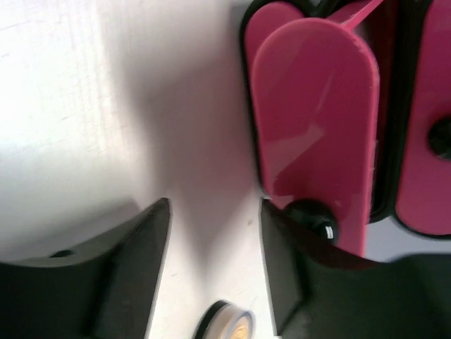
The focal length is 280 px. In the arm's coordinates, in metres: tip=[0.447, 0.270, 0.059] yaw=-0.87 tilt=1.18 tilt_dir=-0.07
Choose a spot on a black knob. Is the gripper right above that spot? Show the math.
Black knob: pixel (439, 137)
Where the gripper would land: (158, 194)
Error right in the image ≈ 0.097 m
Error up in the image ≈ 0.036 m
Image right, in the arm's axes = (cos(yaw), sin(yaw)) = (cos(-0.87), sin(-0.87)) = (0.645, -0.764)
Image up, in the arm's axes = (-sin(yaw), cos(yaw)) = (0.764, 0.645)
Move = error right · image right + error up · image up = 0.097 · (0.645, -0.764) + 0.036 · (0.764, 0.645) = (0.090, -0.051) m
Goal = tip + move = (0.447, 0.270) + (0.090, -0.051) = (0.537, 0.219) m
Distance to move = √(0.090² + (-0.051)²) = 0.103 m
Lined up (within 0.02 m)? 0.103 ≥ 0.02, so no
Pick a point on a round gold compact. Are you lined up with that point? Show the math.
Round gold compact: pixel (224, 321)
Where the gripper would land: (158, 194)
Error right in the image ≈ 0.055 m
Error up in the image ≈ -0.118 m
Image right, in the arm's axes = (cos(yaw), sin(yaw)) = (cos(-0.87), sin(-0.87)) = (0.645, -0.764)
Image up, in the arm's axes = (-sin(yaw), cos(yaw)) = (0.764, 0.645)
Move = error right · image right + error up · image up = 0.055 · (0.645, -0.764) + (-0.118) · (0.764, 0.645) = (-0.055, -0.118) m
Goal = tip + move = (0.447, 0.270) + (-0.055, -0.118) = (0.392, 0.152) m
Distance to move = √((-0.055)² + (-0.118)²) = 0.130 m
Lined up (within 0.02 m)? 0.130 ≥ 0.02, so no
